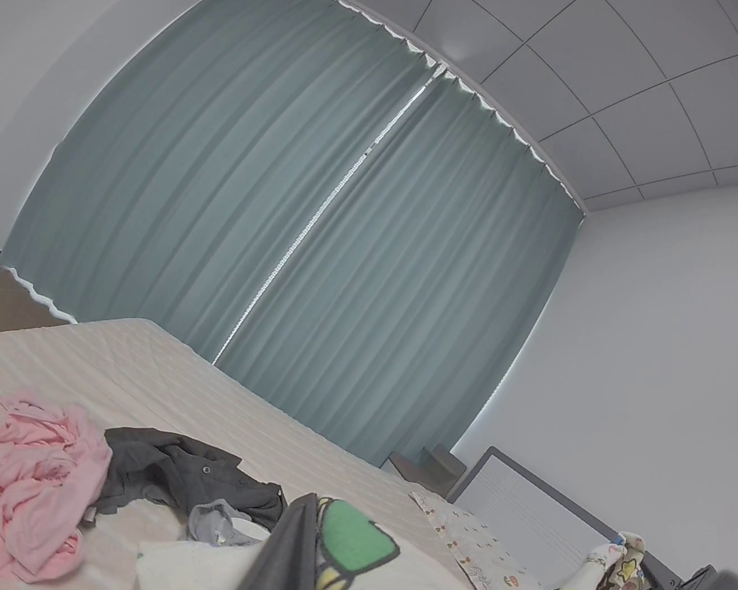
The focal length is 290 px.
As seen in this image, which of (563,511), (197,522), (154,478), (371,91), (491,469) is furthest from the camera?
(371,91)

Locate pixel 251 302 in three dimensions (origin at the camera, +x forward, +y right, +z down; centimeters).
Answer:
(147.5, -61.9, 3.0)

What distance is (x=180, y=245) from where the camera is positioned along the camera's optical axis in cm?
137.7

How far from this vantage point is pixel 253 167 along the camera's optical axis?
4.956ft

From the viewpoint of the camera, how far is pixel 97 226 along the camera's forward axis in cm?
123.8

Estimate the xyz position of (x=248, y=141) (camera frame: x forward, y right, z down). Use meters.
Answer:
(1.508, -0.645, -0.901)

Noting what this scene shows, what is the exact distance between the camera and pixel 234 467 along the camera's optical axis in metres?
0.453

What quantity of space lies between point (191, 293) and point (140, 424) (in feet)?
3.470

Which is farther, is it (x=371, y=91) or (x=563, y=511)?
(x=371, y=91)

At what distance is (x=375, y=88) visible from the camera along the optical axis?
1.747 metres

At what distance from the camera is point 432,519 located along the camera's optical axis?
3.391 ft

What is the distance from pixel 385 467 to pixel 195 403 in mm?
1430

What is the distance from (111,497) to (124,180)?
5.769 ft

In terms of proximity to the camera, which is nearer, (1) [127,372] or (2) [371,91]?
(1) [127,372]

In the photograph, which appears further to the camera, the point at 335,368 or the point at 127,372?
the point at 335,368

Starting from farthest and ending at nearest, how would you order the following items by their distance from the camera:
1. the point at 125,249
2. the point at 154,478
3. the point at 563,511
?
1. the point at 125,249
2. the point at 563,511
3. the point at 154,478

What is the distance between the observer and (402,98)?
1796 millimetres

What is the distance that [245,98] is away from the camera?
151.2 centimetres

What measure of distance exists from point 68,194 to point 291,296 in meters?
1.550

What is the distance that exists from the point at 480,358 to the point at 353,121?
167.9 cm

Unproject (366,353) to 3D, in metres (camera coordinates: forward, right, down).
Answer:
(1.653, -0.010, 0.329)

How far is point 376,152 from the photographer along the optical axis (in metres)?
1.720

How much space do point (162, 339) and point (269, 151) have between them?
45.76 inches
